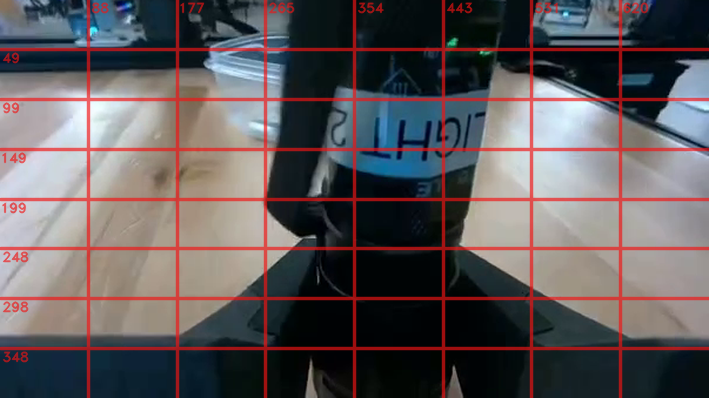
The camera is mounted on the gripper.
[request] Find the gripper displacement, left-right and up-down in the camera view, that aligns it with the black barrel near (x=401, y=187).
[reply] Right by 1 mm and up by 33 mm
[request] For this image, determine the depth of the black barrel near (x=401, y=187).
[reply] Around 66 mm
